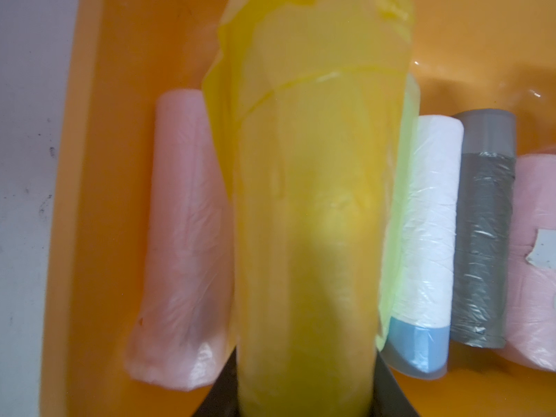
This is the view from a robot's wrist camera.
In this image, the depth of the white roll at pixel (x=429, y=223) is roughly 5 inches.
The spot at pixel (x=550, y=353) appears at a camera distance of 5 inches.
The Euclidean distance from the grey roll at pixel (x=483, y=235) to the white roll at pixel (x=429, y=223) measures 2 inches.
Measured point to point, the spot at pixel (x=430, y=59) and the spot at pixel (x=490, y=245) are 5 inches apart.
